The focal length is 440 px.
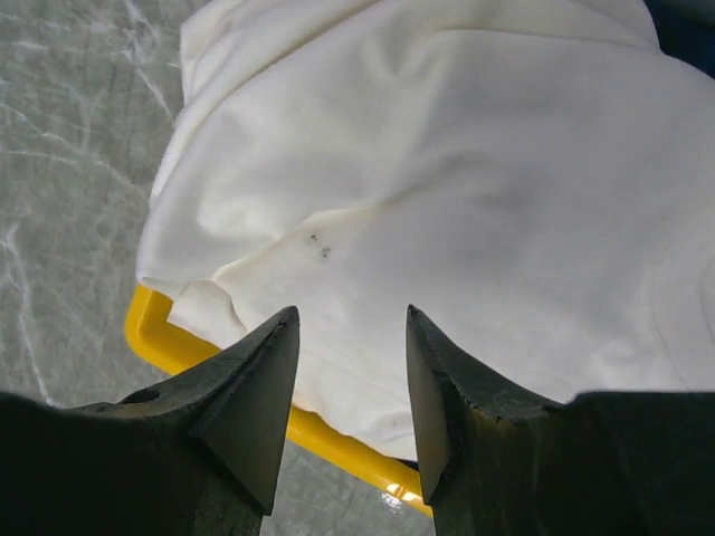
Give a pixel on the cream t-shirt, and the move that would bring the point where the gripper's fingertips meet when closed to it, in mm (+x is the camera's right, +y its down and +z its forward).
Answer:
[447, 168], offset (39, -59, 31)

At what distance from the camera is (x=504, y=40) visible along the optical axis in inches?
6.63

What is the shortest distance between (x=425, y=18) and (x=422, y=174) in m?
0.06

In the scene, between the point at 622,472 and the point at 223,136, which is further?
the point at 223,136

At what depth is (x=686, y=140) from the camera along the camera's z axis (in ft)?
0.56

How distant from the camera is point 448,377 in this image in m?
0.09

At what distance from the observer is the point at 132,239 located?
31.2 centimetres

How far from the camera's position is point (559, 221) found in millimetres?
182

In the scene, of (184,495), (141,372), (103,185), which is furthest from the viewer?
(141,372)

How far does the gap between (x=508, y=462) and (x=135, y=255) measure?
0.32 meters

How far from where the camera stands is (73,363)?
1.121 ft

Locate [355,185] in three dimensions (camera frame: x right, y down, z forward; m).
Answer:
(-0.004, -0.033, 0.182)

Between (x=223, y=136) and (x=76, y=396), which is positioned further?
(x=76, y=396)

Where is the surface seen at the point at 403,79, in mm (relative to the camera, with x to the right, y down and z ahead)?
(14, -71, 168)

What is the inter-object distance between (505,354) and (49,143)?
0.33 metres

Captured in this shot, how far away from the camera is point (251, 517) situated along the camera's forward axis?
0.09 metres

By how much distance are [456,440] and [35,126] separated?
1.206ft

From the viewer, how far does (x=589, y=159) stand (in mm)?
177
